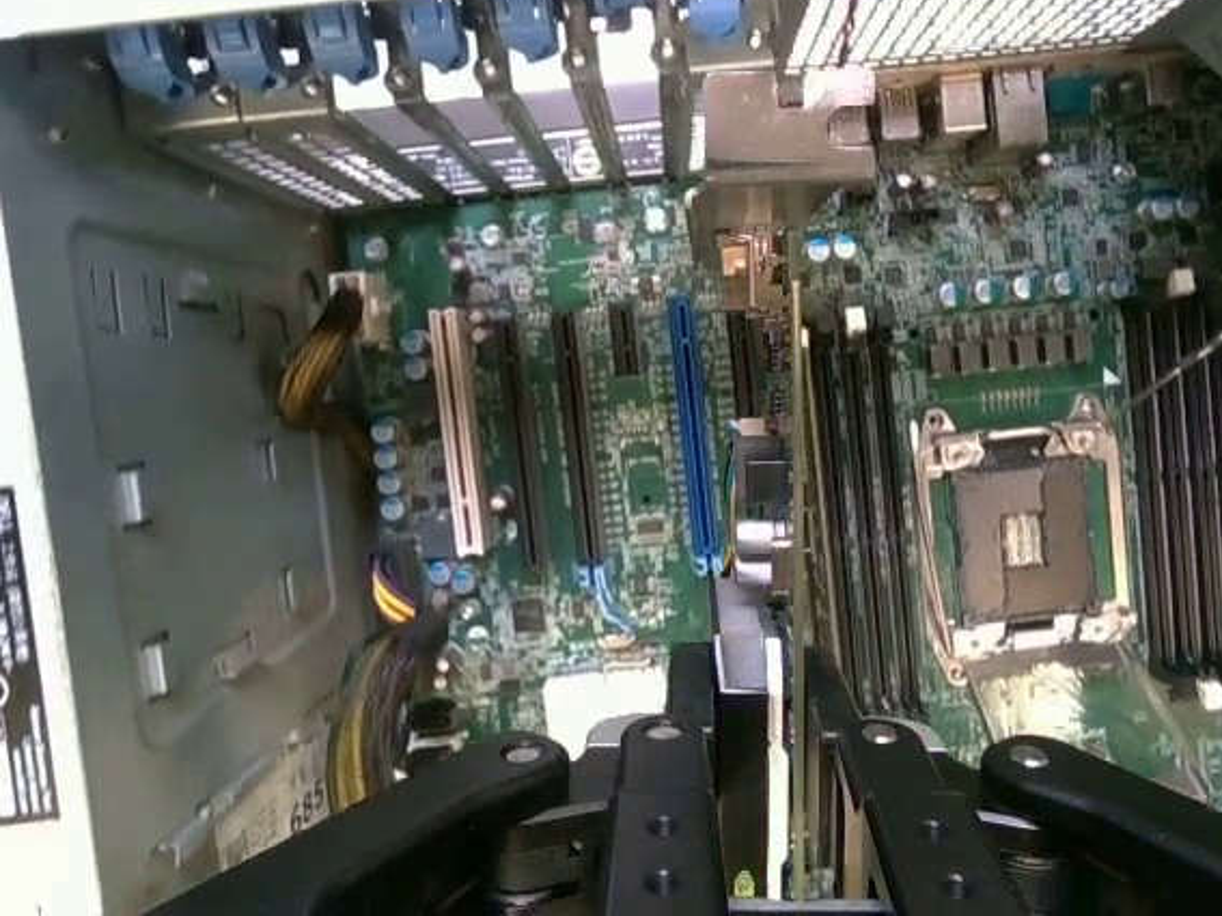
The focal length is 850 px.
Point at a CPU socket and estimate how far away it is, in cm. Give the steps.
Position in the image: (1014, 490)
Edge pixels: (1014, 427), (1034, 648)
Apparent span = √((1034 - 1014)² + (648 - 427)²) = 222 px
Real span ≈ 8.1 cm
Depth = focal length · real span / apparent span = 850 · 8.1 / 222 = 31.0 cm
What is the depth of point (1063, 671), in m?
0.312
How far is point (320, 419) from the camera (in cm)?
27.1
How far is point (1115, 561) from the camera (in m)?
0.311
